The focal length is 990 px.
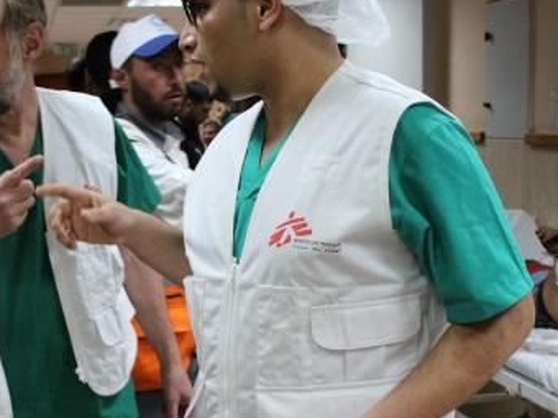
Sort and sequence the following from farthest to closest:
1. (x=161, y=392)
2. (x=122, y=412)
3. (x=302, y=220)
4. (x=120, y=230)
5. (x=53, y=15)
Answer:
(x=53, y=15) > (x=161, y=392) > (x=122, y=412) > (x=120, y=230) > (x=302, y=220)

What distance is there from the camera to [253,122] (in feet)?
4.95

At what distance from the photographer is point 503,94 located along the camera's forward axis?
181 inches

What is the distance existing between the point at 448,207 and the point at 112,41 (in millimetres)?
2347

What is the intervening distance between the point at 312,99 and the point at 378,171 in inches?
7.0

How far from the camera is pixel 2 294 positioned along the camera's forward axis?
68.8 inches

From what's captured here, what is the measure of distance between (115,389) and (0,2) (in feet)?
2.38

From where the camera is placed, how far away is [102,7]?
10.00 m

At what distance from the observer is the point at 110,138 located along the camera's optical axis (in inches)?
74.5

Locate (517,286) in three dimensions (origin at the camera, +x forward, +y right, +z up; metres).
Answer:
(1.23, 0.29, -0.10)

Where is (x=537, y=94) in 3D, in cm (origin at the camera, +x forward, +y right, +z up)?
(434, 109, 48)

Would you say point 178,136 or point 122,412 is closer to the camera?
point 122,412

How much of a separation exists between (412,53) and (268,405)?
4.43 meters

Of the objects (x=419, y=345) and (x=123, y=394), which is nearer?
(x=419, y=345)

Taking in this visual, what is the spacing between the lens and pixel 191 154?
357cm

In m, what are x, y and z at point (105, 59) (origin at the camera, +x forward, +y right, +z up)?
(3.58, -0.62, 0.54)

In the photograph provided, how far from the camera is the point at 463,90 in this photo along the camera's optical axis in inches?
203

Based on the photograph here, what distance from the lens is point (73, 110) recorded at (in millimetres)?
1860

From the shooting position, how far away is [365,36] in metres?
1.46

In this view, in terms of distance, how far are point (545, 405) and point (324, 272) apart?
5.87 feet

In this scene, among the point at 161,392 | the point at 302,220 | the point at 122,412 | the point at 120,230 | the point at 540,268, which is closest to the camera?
the point at 302,220

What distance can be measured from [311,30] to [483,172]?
333 mm

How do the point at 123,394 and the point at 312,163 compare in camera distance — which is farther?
the point at 123,394
